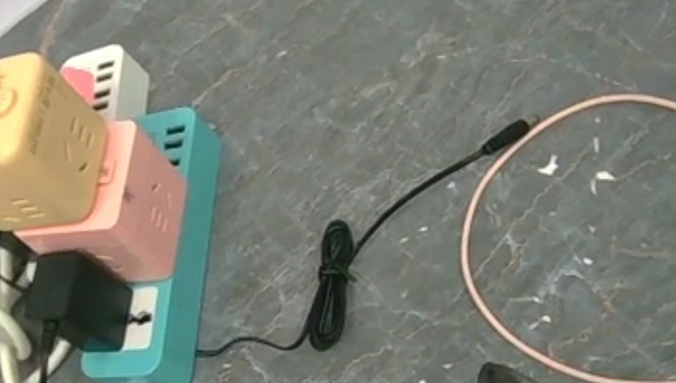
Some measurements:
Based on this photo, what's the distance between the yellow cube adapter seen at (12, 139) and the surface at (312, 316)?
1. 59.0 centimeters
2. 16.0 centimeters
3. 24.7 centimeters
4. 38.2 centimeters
2. 16.0 centimeters
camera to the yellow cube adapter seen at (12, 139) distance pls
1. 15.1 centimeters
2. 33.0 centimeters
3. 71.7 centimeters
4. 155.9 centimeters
2. 33.0 centimeters
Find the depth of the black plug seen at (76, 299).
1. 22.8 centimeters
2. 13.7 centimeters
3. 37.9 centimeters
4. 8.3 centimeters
3. 37.9 centimeters
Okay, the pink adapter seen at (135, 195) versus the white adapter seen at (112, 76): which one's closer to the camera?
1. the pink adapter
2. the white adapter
1. the pink adapter
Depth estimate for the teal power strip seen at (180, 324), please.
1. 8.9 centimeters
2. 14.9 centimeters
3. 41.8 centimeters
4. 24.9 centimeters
3. 41.8 centimeters
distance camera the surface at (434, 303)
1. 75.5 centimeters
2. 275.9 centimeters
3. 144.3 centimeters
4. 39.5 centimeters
4. 39.5 centimeters
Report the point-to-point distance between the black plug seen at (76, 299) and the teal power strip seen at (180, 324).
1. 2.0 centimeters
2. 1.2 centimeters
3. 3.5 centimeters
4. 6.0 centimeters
4. 6.0 centimeters
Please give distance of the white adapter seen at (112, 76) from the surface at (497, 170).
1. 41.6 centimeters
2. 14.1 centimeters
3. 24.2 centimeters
3. 24.2 centimeters
